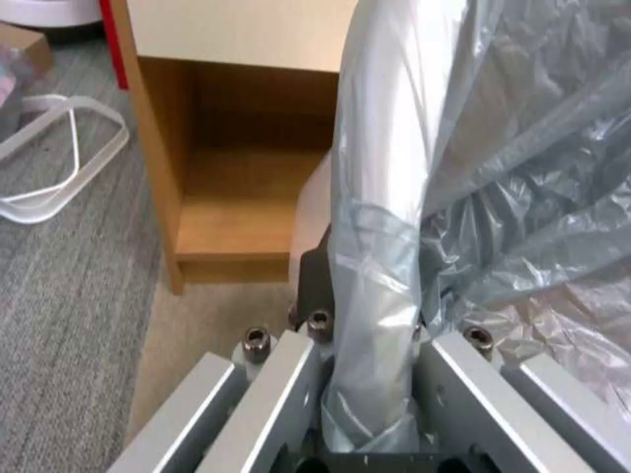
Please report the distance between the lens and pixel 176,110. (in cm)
45 cm

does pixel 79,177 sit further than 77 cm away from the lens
No

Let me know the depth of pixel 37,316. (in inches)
17 in

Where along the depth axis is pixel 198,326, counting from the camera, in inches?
18 in

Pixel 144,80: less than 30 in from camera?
Yes

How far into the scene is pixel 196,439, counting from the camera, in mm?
74 mm

